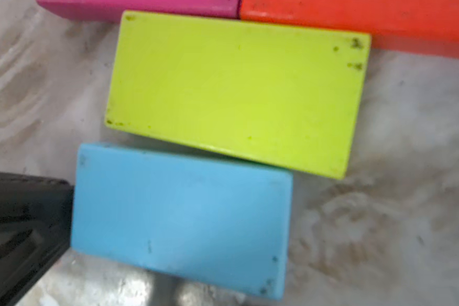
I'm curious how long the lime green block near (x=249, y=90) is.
roughly 5.9 cm

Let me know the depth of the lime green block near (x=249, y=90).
roughly 8.2 cm

